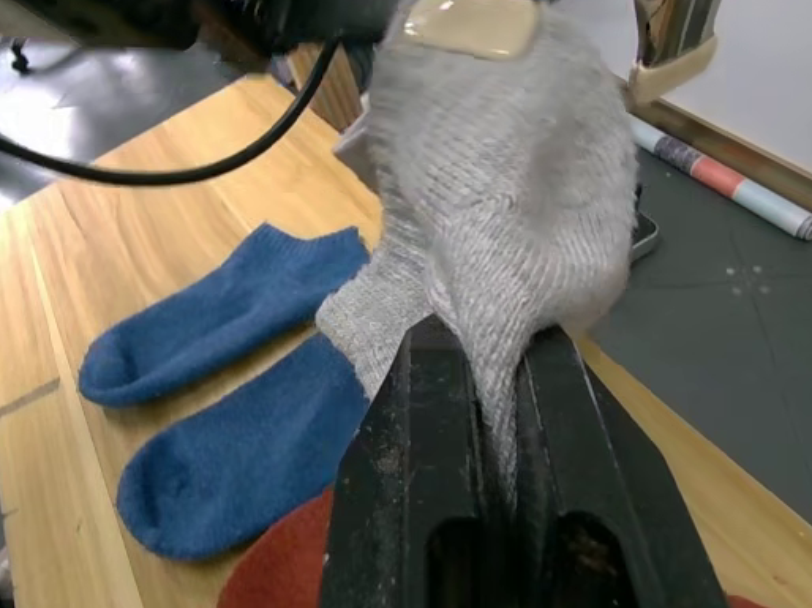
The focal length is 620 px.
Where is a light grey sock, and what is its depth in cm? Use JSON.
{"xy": [506, 168], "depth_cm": 8.9}
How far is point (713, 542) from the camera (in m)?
0.232
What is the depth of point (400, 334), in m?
0.107
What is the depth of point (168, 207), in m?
0.471
